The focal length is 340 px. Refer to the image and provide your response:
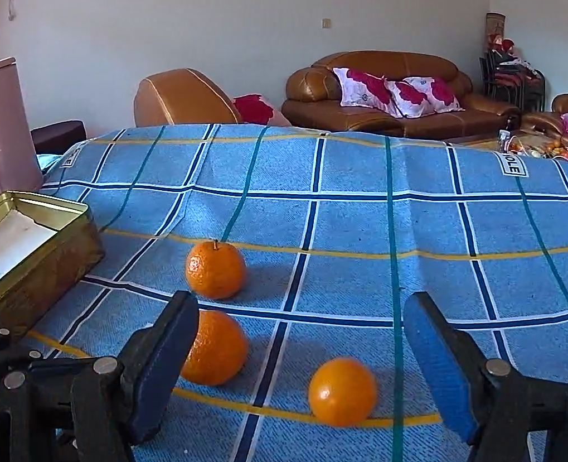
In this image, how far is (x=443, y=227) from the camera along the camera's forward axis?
0.302m

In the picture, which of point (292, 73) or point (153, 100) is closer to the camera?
point (153, 100)

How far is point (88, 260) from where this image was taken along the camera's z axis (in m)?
0.287

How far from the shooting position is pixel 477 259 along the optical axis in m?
0.268

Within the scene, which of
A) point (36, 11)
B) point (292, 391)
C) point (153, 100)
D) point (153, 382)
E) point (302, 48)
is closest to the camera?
point (153, 382)

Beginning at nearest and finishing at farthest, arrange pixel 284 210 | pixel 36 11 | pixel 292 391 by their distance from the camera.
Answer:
pixel 292 391 < pixel 284 210 < pixel 36 11

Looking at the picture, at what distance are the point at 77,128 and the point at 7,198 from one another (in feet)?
5.730

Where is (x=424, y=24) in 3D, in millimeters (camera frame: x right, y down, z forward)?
(1446, -2121, 2854)

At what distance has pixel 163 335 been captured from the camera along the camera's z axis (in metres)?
0.092

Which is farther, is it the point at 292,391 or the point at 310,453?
the point at 292,391

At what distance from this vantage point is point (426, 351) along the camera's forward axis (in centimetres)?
9.6

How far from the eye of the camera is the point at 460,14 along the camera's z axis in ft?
9.770

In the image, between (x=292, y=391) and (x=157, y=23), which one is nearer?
(x=292, y=391)

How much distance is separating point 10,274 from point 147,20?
2.438 meters

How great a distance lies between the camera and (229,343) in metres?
0.179

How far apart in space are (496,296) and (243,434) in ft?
0.687

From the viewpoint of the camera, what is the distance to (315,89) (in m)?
2.386

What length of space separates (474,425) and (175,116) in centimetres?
134.8

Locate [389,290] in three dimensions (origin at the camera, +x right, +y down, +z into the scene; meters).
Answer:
(0.080, 0.046, 0.252)

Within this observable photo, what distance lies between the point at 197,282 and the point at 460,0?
4277mm

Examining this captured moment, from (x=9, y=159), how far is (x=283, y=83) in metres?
2.537

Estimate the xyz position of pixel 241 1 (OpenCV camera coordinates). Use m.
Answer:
(-0.343, -1.726, 2.161)

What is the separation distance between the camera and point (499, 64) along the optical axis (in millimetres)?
2888
